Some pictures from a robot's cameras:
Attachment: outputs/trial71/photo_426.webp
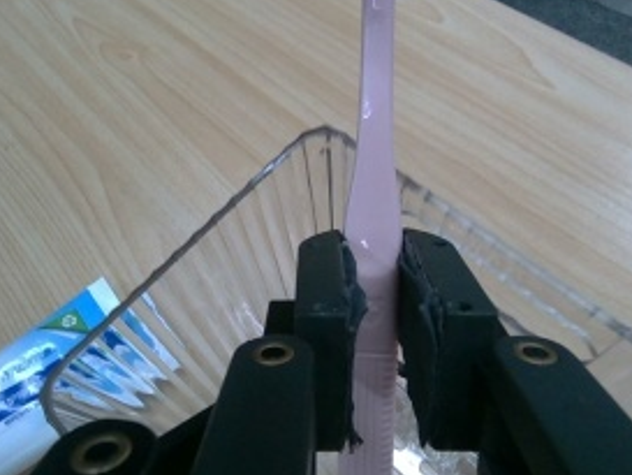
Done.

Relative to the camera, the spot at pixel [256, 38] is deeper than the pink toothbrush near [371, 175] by 9.0 in.
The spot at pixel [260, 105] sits 11.5 in from the camera.
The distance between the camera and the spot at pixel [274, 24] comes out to 13.1 in.
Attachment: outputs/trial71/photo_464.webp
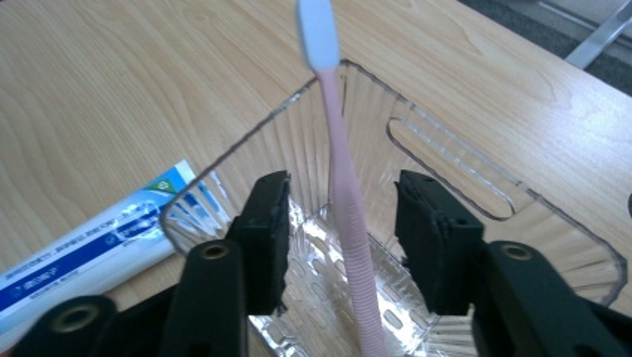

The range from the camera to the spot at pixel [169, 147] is 9.6 in.
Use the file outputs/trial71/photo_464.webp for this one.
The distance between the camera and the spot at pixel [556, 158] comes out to 9.2 in.
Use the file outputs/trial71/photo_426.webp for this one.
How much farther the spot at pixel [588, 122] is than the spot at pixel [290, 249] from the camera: 4.8 in.
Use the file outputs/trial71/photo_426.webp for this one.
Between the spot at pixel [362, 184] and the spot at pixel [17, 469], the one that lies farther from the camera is the spot at pixel [17, 469].
